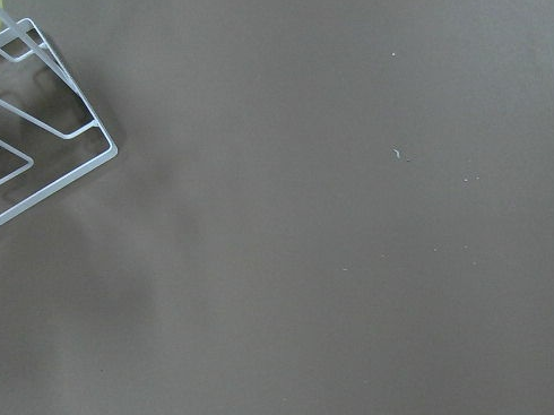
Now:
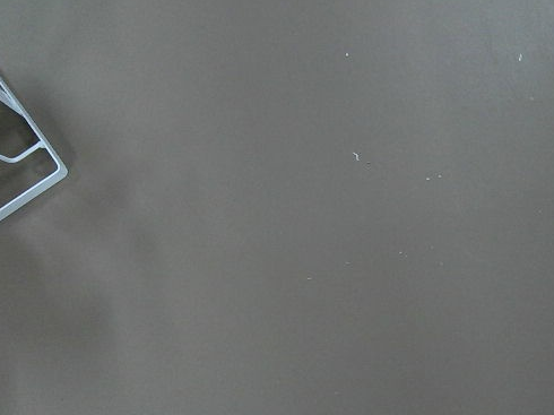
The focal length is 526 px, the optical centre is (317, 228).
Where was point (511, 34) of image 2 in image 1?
out of view
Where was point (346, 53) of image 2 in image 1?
[393, 53]
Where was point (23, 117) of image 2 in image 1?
[78, 94]
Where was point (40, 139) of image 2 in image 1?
[93, 118]
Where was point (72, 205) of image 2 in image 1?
[121, 183]
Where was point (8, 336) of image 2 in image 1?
[53, 306]
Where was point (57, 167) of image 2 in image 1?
[108, 146]
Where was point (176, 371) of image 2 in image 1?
[212, 350]
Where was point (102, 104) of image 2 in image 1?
[154, 88]
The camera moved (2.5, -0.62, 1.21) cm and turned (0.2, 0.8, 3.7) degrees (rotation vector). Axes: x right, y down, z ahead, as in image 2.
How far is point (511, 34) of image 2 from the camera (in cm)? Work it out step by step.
In image 1: out of view, so can't triangulate
Depth by eye ~ 45.0 cm
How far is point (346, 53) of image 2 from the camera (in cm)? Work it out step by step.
In image 1: (393, 53)
Lens distortion: small
With the camera's turn undone = (393, 53) rotated by (-0.2, -0.8, -3.7) degrees = (374, 51)
Disparity in x = 374 - 346 = 28 px
Pixels from centre = 374 - 317 = 57 px
Depth = (focal length * move right - pixels from centre * move ahead) / disparity = (526 * 2.5 - 57 * 1.21) / 28 = (1315 - 68.97) / 28 = 1246.03 / 28 = 44.5 cm
